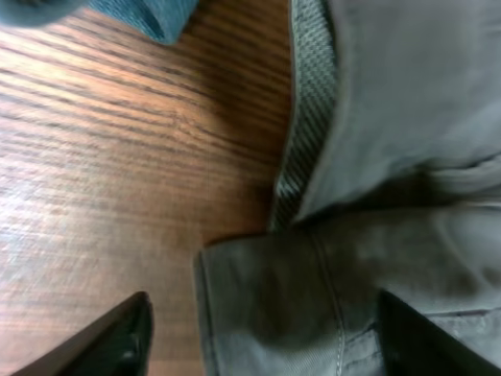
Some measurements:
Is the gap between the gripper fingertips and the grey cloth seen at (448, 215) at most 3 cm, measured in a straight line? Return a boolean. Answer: false
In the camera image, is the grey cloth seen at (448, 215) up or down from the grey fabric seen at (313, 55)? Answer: down
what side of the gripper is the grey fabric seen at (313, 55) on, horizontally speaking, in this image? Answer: right
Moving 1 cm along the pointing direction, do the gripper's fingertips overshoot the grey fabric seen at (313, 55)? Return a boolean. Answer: false
